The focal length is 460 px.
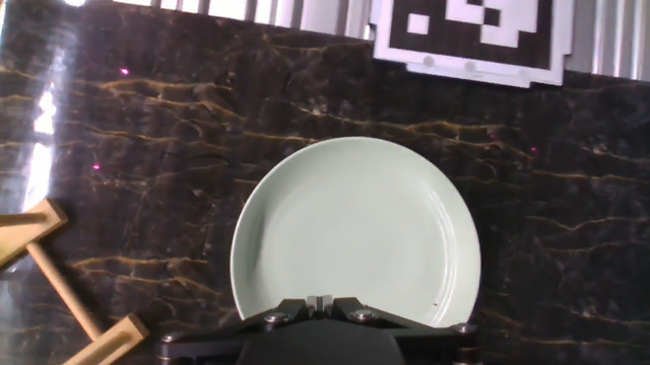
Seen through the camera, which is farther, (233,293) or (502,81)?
(502,81)

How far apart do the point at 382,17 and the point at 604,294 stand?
313 millimetres

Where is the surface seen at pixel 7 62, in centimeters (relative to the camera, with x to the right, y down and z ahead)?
(-25.7, -9.3, 36.8)

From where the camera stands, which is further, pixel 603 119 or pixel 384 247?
pixel 603 119

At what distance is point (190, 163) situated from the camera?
14.84 inches

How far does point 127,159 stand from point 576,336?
0.41 meters

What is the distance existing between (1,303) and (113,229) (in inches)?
3.89

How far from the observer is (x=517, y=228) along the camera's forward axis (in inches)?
15.86

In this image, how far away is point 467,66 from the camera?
0.41 meters

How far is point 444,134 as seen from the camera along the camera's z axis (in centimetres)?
40.3

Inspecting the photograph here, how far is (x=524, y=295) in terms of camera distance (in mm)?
399

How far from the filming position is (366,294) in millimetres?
380

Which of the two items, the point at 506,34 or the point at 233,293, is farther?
the point at 506,34

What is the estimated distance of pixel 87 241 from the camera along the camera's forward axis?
1.192ft

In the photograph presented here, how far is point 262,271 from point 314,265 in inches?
1.67

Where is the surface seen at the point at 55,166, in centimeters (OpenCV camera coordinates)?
(-21.6, -0.9, 36.5)

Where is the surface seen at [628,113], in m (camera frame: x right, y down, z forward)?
(0.276, -0.060, 0.423)

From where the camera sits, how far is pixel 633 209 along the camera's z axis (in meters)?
0.42

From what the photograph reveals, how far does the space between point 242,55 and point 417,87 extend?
0.506ft

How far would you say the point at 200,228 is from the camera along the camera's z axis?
0.37m

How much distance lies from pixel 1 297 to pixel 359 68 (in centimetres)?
33.9
